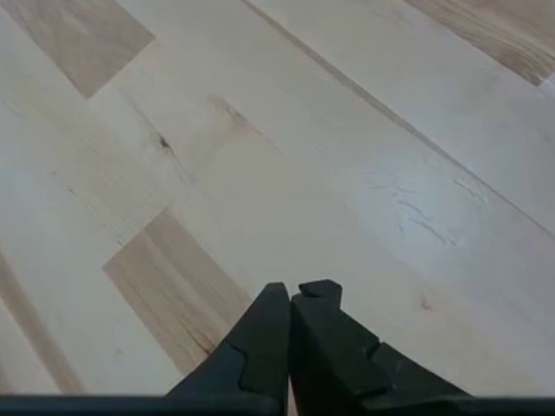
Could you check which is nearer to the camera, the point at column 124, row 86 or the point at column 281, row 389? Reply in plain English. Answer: Of the point at column 124, row 86 and the point at column 281, row 389, the shallower in depth is the point at column 281, row 389.
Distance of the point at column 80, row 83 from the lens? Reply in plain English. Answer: Judging by eye, the point at column 80, row 83 is 227 mm from the camera.
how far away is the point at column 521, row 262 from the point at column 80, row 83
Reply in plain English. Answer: The straight-line distance between the point at column 80, row 83 and the point at column 521, row 262 is 210 mm.
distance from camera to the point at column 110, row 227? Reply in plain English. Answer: The point at column 110, row 227 appears at a camera distance of 199 mm.
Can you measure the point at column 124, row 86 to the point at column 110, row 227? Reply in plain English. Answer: In the real scene, the point at column 124, row 86 and the point at column 110, row 227 are separated by 72 mm, point to point.
